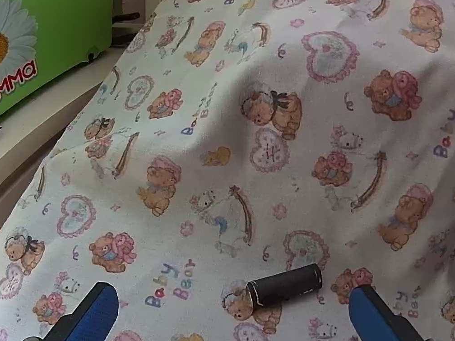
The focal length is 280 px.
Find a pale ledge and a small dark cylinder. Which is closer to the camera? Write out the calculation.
Pale ledge: pixel (20, 148), depth ~ 21.3 cm
Small dark cylinder: pixel (284, 288), depth ~ 16.1 cm
Depths: 16.1 < 21.3
Closer to the camera: small dark cylinder
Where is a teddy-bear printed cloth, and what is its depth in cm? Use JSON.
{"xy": [323, 85], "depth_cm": 13.7}
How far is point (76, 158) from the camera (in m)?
0.19
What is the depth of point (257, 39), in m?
0.15
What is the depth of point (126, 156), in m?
0.18
